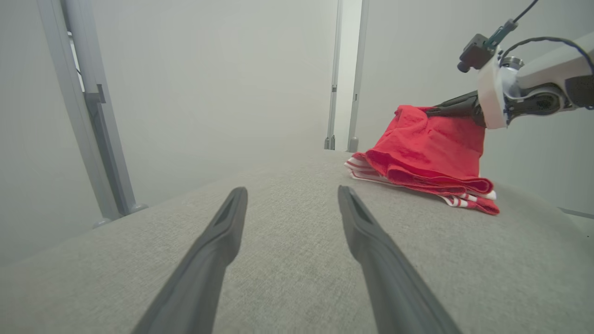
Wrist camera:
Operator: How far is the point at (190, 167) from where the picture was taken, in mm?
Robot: Approximately 616 mm.
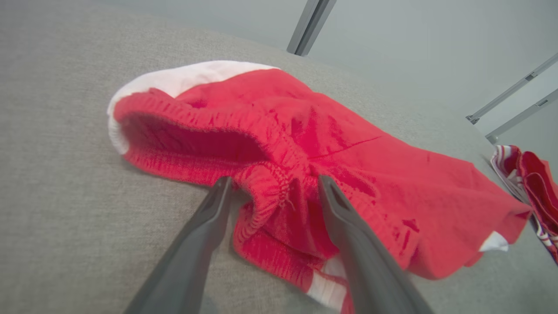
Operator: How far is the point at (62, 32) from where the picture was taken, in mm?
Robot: Approximately 159 mm.
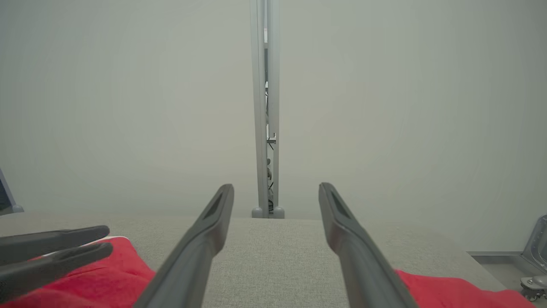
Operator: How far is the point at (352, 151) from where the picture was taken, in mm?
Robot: Approximately 659 mm.
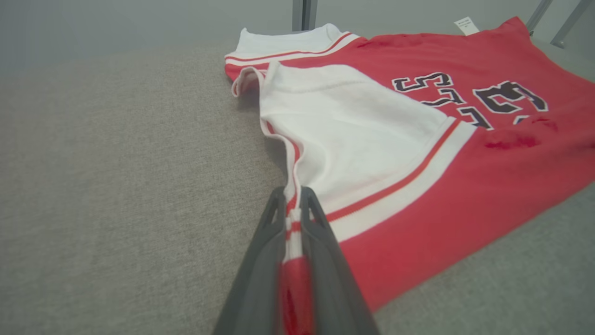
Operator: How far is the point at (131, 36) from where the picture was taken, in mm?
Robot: Approximately 482 mm.
